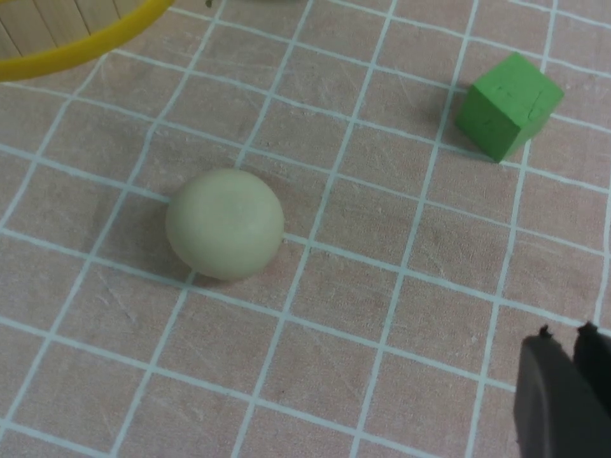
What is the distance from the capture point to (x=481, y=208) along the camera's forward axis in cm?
30.3

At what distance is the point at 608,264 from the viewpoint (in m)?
0.290

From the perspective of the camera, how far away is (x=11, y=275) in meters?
0.284

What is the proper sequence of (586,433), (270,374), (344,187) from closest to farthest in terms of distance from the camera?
1. (586,433)
2. (270,374)
3. (344,187)

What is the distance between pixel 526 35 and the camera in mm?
355

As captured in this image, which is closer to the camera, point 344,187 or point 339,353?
point 339,353

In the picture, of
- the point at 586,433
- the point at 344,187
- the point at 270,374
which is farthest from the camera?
the point at 344,187

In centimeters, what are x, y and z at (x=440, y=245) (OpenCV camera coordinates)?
(6.9, 0.8, 29.4)

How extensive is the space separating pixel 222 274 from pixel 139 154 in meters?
0.092

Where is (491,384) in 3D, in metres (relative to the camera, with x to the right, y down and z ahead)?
(0.086, 0.072, 0.264)

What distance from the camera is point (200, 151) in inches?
12.41

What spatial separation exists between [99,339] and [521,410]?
0.209 metres

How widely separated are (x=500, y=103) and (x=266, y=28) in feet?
0.487

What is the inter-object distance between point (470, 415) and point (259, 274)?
11.9cm

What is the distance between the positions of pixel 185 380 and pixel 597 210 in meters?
0.228

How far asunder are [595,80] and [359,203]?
0.167 m

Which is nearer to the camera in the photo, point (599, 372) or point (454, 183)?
point (599, 372)

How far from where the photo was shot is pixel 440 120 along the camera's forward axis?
0.327m

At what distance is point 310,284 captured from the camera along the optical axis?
28.3cm

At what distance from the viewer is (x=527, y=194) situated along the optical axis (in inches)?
12.09

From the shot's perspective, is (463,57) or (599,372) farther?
(463,57)

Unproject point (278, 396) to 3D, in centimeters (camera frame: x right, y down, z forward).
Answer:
(-1.2, 7.6, 26.0)

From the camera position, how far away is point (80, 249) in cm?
29.0
